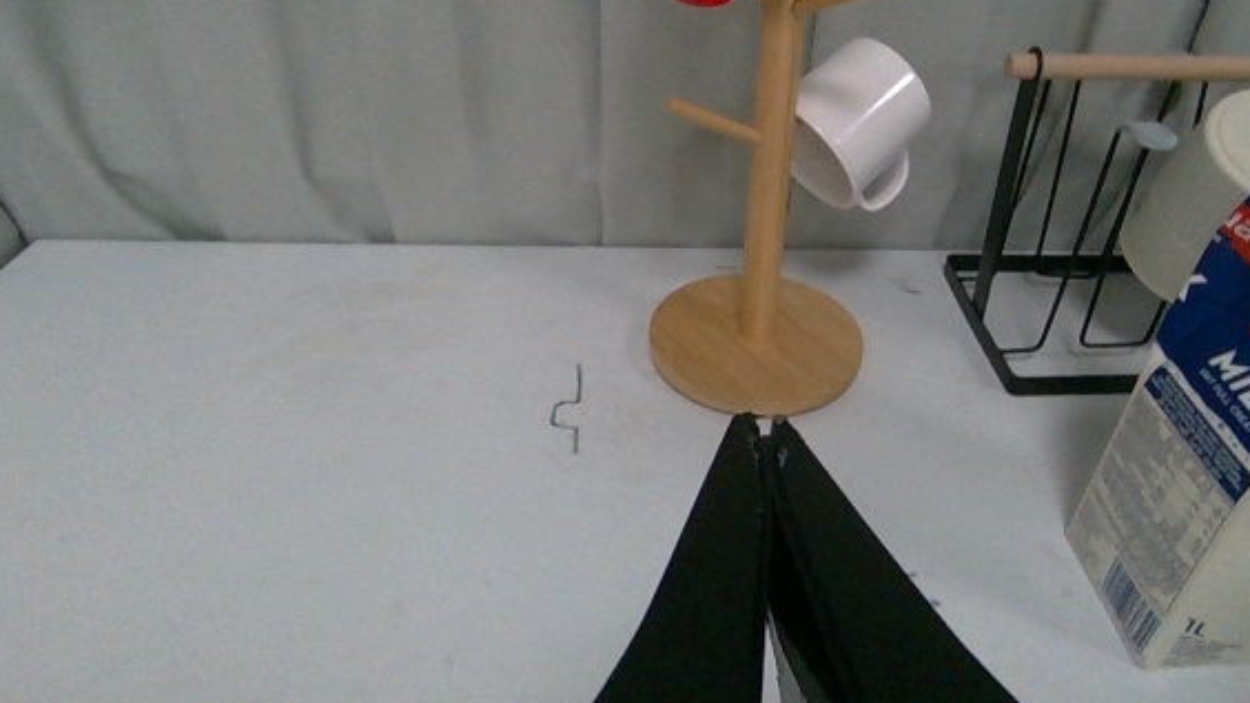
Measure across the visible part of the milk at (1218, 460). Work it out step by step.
Physical span ≈ 17.4 cm
Edge pixels: (1218, 229), (1218, 664)
Apparent span = 664 - 229 = 435 px
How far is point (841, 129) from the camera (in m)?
0.448
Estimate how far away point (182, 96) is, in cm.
53.1
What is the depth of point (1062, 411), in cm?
48.9
